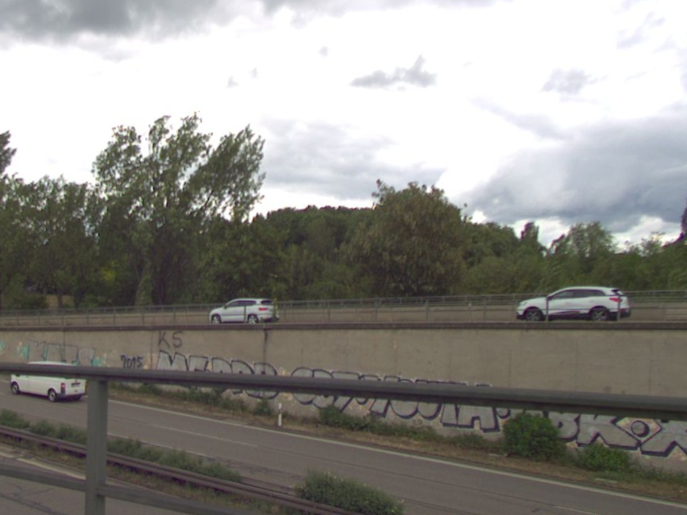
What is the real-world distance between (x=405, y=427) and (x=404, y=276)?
14370 millimetres

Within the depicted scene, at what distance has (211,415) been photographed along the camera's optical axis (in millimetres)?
40024

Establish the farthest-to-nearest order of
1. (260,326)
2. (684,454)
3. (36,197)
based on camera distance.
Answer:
(36,197), (260,326), (684,454)

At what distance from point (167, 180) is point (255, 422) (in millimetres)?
27392

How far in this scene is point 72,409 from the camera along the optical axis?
1553 inches

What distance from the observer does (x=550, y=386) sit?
33884mm

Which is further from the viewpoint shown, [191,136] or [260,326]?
[191,136]

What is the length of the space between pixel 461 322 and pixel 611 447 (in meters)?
11.4

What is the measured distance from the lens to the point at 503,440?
113ft

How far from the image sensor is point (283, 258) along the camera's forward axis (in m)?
53.8

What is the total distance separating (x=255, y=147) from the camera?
216ft

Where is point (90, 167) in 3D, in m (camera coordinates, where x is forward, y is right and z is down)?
(64.79, -21.21, -7.51)

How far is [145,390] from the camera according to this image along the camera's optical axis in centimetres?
4437

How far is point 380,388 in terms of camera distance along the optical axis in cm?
3744

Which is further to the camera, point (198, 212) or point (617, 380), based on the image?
point (198, 212)

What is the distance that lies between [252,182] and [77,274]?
61.4 feet

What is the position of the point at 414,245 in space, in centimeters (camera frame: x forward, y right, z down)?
(4647, 375, -65)

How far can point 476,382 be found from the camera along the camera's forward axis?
35.3 metres

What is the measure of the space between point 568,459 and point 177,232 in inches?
1379

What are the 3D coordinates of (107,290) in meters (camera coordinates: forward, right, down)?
(74.77, -22.87, 3.00)

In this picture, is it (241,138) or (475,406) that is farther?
(241,138)

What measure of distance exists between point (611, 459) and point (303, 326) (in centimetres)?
1431

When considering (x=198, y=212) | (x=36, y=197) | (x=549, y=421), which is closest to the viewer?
(x=549, y=421)
